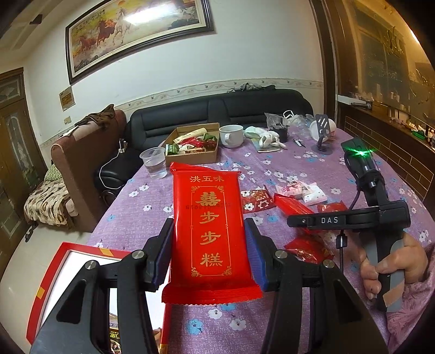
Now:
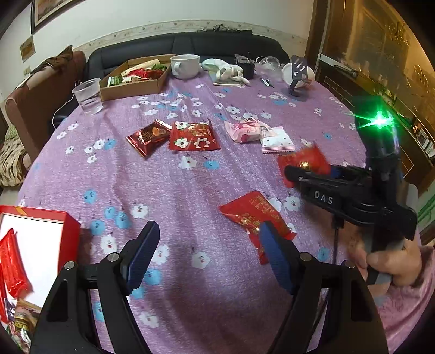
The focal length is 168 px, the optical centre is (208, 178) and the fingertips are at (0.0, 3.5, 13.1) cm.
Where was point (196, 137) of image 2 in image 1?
[259, 201]
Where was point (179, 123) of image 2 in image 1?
[243, 192]
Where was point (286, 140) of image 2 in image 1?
[320, 193]
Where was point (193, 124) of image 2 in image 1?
[254, 191]
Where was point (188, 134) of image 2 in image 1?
[252, 200]
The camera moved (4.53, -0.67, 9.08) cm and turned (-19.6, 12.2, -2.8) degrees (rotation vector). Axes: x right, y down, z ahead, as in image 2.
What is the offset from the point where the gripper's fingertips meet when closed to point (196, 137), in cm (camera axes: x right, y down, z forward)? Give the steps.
In image 1: (259, 201)
Lens distortion: too large to triangulate
Estimated depth ≈ 23.1 cm
Right of the camera = (x - centre x) * depth / focal length = (196 - 208) * 23.1 / 168 = -1.7 cm
Down from the camera = (y - centre y) * depth / focal length = (137 - 178) * 23.1 / 168 = -5.6 cm
Offset = (right, down, depth) - fingertips = (-1.7, -5.6, 23.1) - (0.0, 3.5, 13.1) = (-1.7, -9.1, 10.0) cm
Between the fingers? no
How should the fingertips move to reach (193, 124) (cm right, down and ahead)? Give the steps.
In image 1: (254, 191)
Lens distortion: too large to triangulate
Estimated depth ≈ 24.4 cm
Right of the camera ≈ -2.3 cm
Down from the camera ≈ -8.2 cm
Offset = (right, down, depth) - fingertips = (-2.3, -8.2, 24.4) - (0.0, 3.5, 13.1) = (-2.3, -11.7, 11.3) cm
Between the fingers? no
